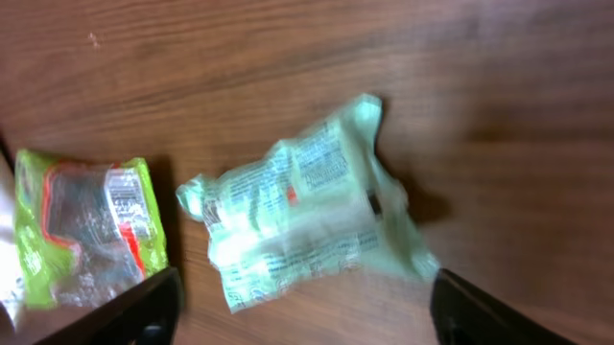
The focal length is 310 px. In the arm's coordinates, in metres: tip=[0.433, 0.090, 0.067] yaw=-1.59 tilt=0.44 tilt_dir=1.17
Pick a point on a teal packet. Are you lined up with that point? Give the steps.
Teal packet: at (301, 212)
Going straight down, the gripper lands at: (347, 223)
Offset right in the picture ≈ -0.021 m
Offset up in the picture ≈ 0.003 m
Picture right, in the arm's axes = (cos(yaw), sin(yaw)) = (cos(-1.59), sin(-1.59)) = (-0.019, -1.000)
Picture up, in the arm's axes = (-sin(yaw), cos(yaw)) = (1.000, -0.019)
Move = offset right × picture right + offset up × picture up = -0.021 × (-0.019, -1.000) + 0.003 × (1.000, -0.019) = (0.003, 0.021) m
Target = tip + move = (0.433, 0.090) + (0.003, 0.021) = (0.436, 0.111) m
Length of the move = √(0.003² + 0.021²) = 0.021 m
Lined up (within 0.02 m)? 0.021 ≥ 0.02, so no
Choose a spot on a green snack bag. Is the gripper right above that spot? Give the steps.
Green snack bag: at (90, 240)
Going straight down, the gripper lands at: (347, 223)
Offset right in the picture ≈ -0.190 m
Offset up in the picture ≈ -0.051 m
Picture right, in the arm's axes = (cos(yaw), sin(yaw)) = (cos(-1.59), sin(-1.59)) = (-0.019, -1.000)
Picture up, in the arm's axes = (-sin(yaw), cos(yaw)) = (1.000, -0.019)
Move = offset right × picture right + offset up × picture up = -0.190 × (-0.019, -1.000) + (-0.051) × (1.000, -0.019) = (-0.047, 0.191) m
Target = tip + move = (0.433, 0.090) + (-0.047, 0.191) = (0.386, 0.281) m
Length of the move = √((-0.047)² + 0.191²) = 0.197 m
Lined up (within 0.02 m)? 0.197 ≥ 0.02, so no
